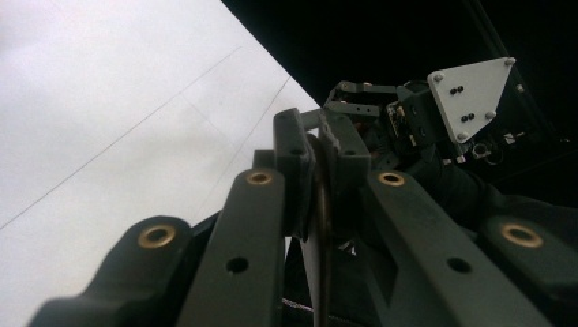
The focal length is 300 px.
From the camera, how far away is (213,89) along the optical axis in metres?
0.368

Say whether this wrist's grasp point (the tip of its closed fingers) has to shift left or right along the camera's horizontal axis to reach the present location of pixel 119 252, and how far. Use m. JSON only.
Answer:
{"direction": "left", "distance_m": 0.038}

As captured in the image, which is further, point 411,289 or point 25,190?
point 25,190

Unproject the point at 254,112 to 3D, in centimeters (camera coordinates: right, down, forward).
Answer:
(-4.8, -7.1, 40.7)

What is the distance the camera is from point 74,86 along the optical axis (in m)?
0.242

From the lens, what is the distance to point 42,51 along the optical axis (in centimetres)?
23.8

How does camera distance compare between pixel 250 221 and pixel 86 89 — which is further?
pixel 86 89

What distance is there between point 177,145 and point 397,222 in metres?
0.264

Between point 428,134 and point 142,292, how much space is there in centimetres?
24.2

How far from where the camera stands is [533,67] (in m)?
1.176

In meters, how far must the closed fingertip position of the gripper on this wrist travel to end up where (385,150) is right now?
0.169

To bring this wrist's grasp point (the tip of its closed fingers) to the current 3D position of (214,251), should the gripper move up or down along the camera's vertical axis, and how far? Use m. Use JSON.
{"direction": "down", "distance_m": 0.022}

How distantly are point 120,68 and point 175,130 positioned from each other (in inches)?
3.02

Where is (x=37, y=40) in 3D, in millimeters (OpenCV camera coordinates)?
(-205, -101, 239)

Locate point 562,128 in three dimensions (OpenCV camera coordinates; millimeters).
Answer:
(1252, -161, 1345)

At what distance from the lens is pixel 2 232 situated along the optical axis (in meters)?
0.172

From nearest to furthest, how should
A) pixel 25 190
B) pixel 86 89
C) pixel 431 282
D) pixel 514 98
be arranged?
pixel 431 282, pixel 25 190, pixel 86 89, pixel 514 98

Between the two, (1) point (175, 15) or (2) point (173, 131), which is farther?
(1) point (175, 15)

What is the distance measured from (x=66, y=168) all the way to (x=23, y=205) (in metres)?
0.035

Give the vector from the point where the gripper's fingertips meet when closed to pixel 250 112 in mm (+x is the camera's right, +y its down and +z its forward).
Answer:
(-57, -65, 293)

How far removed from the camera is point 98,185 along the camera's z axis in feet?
0.724

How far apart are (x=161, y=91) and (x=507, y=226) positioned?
0.315 metres

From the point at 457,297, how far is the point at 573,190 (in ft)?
5.784

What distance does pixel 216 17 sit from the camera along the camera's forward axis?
453 mm

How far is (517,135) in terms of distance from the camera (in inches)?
54.88

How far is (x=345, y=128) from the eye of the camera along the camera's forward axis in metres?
0.103

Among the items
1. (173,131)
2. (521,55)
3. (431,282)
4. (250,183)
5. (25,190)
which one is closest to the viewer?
(431,282)
